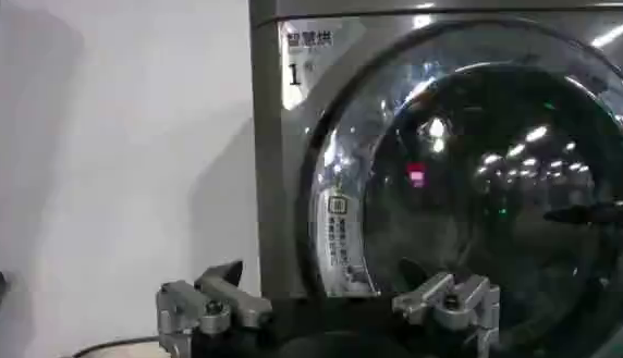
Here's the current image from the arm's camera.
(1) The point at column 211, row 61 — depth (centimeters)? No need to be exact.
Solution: ~135cm
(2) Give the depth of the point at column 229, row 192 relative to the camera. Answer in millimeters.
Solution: ~1309mm
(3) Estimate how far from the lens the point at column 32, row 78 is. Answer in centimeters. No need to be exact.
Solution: ~129cm
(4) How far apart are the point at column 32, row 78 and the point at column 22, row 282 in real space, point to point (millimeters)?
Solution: ~727mm
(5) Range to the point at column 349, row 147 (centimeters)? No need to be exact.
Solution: ~54cm
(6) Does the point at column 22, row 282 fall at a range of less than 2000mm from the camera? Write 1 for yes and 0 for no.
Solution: 1
